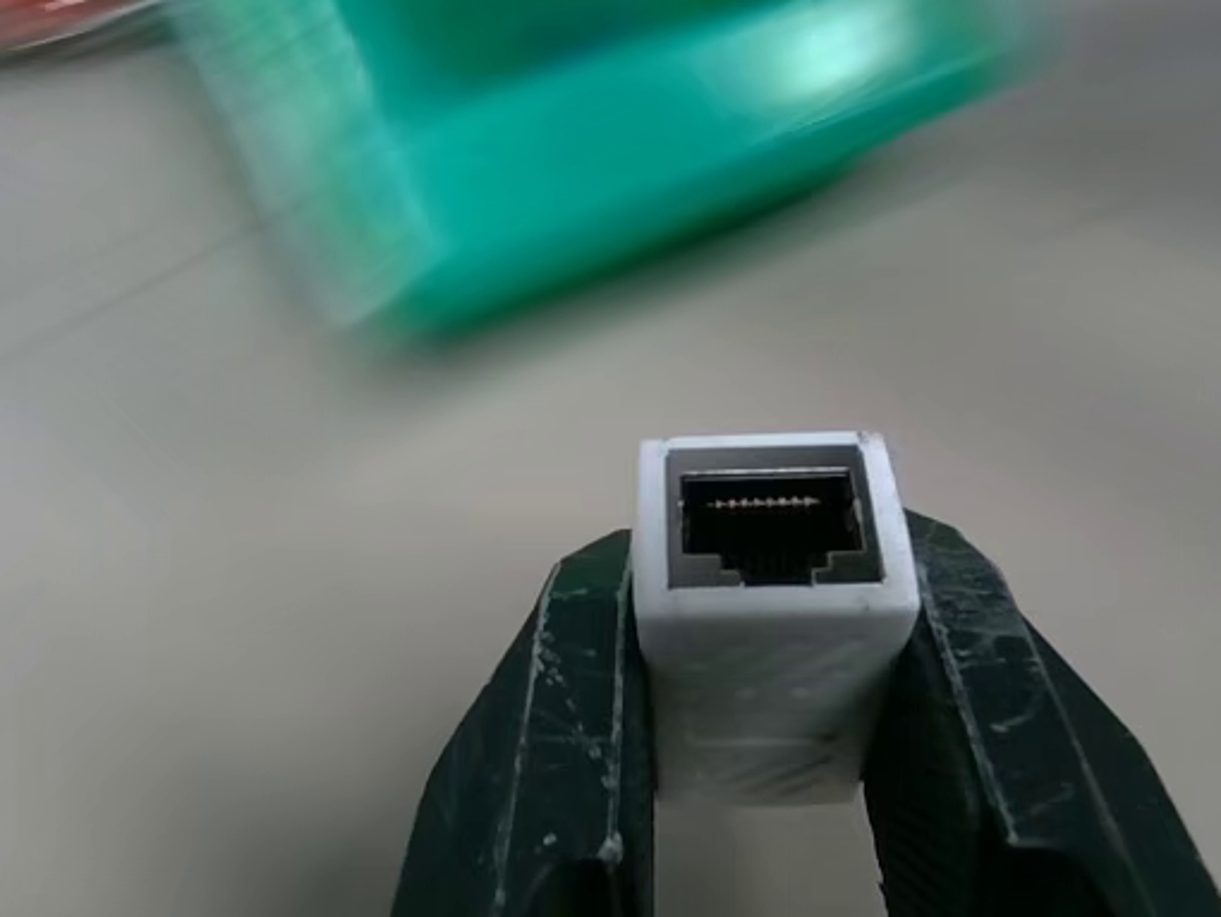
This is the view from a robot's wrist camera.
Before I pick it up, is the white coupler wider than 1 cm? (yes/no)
Yes.
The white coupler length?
It measures roughly 3.3 cm.
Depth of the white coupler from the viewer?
Around 7.0 cm.
